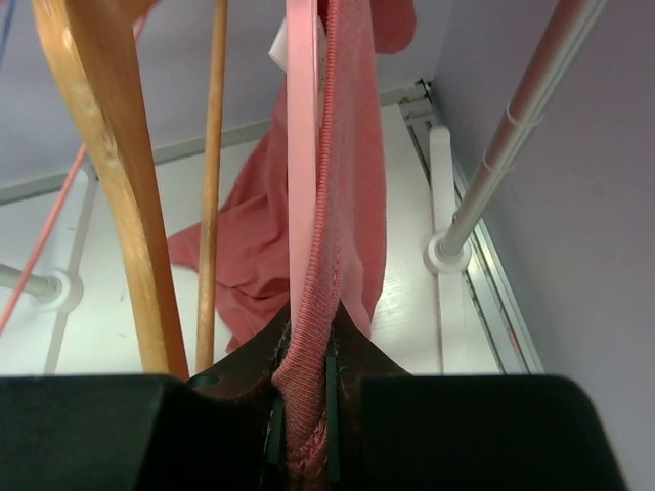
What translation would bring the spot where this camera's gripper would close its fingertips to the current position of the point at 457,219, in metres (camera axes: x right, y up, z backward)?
(0.133, 0.048, -0.252)

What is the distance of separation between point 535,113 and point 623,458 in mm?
393

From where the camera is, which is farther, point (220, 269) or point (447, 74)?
point (447, 74)

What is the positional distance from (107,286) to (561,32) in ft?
1.882

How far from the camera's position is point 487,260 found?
0.547 meters

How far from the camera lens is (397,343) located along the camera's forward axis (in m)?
0.513

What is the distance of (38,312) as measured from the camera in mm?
527

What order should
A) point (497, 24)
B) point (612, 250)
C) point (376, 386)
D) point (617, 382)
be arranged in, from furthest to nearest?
point (497, 24) > point (617, 382) > point (612, 250) > point (376, 386)

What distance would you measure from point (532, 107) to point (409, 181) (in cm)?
35.7

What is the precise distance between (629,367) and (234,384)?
1.417 feet

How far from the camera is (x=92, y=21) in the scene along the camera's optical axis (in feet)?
0.417

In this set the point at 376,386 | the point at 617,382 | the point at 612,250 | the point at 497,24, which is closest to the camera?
the point at 376,386

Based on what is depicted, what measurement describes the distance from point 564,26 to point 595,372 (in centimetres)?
38.4

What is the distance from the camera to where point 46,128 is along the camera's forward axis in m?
0.541

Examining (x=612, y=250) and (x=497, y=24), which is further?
(x=497, y=24)

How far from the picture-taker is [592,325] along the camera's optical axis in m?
0.411

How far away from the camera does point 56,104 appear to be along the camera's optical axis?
511 millimetres

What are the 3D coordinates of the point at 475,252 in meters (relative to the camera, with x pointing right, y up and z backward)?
(0.198, -0.005, -0.548)

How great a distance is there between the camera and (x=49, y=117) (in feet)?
1.727

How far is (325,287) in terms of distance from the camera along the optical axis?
10.2 centimetres

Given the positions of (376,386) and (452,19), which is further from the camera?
(452,19)

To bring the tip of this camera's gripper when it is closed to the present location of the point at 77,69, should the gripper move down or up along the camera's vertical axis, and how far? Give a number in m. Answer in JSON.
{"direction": "up", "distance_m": 0.074}

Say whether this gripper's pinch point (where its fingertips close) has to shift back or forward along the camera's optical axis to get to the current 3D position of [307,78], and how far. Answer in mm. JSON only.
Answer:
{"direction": "back", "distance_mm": 53}

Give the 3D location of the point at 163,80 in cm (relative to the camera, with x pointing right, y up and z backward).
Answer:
(-21.5, 21.8, -51.9)

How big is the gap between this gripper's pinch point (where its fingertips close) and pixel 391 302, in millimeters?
393

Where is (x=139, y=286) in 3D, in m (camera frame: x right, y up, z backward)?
(-0.071, -0.014, -0.151)

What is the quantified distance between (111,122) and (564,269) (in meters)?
0.449
